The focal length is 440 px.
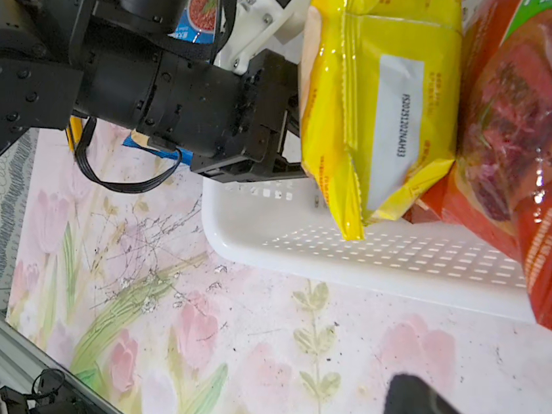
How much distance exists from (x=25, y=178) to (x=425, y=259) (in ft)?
2.381

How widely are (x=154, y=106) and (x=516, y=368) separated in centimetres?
28.9

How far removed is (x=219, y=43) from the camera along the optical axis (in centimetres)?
26.1

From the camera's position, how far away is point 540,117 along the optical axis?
0.599 ft

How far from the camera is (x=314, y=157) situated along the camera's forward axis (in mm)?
210

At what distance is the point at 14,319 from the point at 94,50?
0.639m

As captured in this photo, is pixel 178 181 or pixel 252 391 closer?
pixel 252 391

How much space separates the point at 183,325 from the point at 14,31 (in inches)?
14.91

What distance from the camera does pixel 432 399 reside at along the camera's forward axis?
0.299 feet

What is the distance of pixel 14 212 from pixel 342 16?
2.502 feet

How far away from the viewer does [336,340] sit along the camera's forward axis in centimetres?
41.0

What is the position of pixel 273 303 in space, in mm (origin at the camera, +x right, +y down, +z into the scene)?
(-7, 84, 444)

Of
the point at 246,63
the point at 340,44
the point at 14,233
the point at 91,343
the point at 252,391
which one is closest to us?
the point at 340,44

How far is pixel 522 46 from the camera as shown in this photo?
200 millimetres

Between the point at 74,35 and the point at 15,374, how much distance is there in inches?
26.08

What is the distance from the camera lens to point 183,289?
50.5 cm

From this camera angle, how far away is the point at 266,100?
0.260 metres

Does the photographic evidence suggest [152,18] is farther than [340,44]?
Yes

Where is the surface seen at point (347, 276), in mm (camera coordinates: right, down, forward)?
(41, 38, 294)

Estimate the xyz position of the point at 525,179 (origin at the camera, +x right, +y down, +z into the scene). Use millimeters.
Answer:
(88, -11, 182)

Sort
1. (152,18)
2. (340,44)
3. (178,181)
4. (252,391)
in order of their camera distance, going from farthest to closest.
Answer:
(178,181)
(252,391)
(152,18)
(340,44)

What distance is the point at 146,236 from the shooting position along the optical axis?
54.5cm

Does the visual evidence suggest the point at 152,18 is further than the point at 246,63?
No
